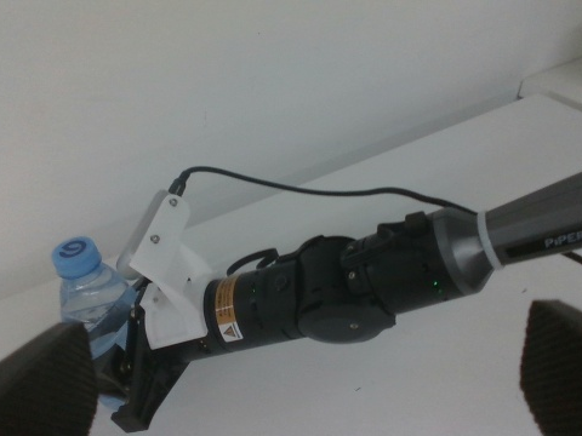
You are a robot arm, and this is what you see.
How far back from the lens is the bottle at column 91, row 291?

390 mm

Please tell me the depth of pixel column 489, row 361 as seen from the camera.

528 mm

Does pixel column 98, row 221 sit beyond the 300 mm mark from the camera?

yes

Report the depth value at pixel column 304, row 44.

717 mm

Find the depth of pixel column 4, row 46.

519 mm

